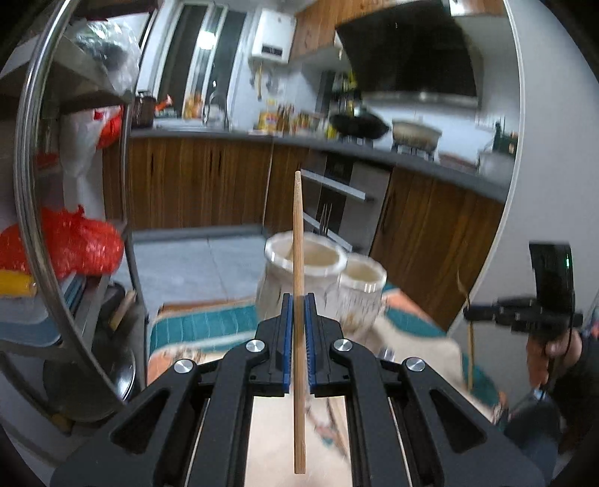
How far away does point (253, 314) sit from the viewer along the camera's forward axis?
0.314m

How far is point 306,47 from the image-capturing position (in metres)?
1.342

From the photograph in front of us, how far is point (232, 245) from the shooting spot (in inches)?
63.71

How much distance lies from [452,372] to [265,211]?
163.0 cm

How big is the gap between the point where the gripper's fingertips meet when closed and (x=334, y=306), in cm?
11.2

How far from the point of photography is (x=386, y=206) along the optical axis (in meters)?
0.750

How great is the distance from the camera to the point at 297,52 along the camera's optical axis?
1.450 m

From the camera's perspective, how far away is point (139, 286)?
29.32 inches

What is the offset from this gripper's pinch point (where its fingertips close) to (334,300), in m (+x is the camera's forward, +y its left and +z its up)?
(0.098, -0.039, -0.021)

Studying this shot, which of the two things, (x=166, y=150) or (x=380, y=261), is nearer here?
(x=380, y=261)

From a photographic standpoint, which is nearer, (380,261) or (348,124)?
(380,261)

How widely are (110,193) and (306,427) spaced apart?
1.645m

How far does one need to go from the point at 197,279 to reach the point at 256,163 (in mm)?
890

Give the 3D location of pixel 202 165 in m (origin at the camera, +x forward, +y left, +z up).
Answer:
(1.375, 0.625, 0.530)

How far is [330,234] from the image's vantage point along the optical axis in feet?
3.300

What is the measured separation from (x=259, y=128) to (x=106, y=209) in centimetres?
135.2

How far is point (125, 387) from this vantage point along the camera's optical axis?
1.220 feet

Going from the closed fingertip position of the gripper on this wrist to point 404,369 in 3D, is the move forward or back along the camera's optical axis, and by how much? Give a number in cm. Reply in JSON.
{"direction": "back", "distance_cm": 6.5}

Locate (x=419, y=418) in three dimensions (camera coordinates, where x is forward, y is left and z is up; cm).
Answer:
(4.5, -3.6, -5.0)

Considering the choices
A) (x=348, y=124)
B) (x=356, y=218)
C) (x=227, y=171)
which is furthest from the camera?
(x=227, y=171)

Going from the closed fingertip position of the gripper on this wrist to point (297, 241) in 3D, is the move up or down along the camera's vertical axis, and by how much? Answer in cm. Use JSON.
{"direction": "up", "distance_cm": 3.7}

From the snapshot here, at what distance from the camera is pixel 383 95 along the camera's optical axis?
3.967 feet

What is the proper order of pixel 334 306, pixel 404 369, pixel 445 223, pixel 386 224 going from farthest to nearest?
pixel 386 224
pixel 445 223
pixel 334 306
pixel 404 369

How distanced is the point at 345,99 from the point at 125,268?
1.976m

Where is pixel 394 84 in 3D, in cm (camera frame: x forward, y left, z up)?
(106.6, -60.1, 98.6)

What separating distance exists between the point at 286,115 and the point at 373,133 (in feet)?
3.277

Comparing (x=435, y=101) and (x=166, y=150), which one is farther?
(x=166, y=150)
